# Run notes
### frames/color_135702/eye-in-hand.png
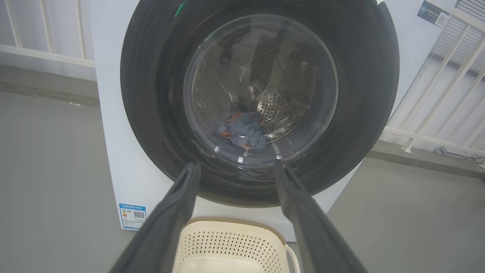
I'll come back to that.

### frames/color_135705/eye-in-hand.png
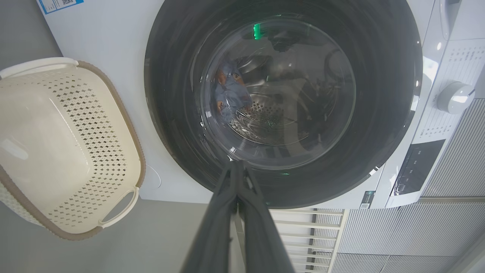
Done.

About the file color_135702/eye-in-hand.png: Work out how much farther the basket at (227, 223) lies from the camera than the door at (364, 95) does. About 151 millimeters further away.
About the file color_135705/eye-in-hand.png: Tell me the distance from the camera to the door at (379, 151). I'd say 315 millimeters.
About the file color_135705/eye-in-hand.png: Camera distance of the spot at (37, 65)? Maybe 242 millimeters.
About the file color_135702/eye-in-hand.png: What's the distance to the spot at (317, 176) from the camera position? The camera is 387 millimeters from the spot at (317, 176).
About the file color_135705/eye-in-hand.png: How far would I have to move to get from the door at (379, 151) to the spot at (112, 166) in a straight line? Best guess: 559 millimeters.
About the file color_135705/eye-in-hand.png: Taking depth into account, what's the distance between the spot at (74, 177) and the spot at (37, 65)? Around 270 millimeters.
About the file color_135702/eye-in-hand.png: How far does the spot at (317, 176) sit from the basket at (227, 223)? 252 millimeters or so.
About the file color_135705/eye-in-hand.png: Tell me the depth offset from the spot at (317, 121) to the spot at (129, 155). The gap is 61 millimeters.
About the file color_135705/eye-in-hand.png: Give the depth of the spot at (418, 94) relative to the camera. It's about 271 millimeters away.
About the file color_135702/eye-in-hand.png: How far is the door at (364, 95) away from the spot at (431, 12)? They're about 177 millimeters apart.
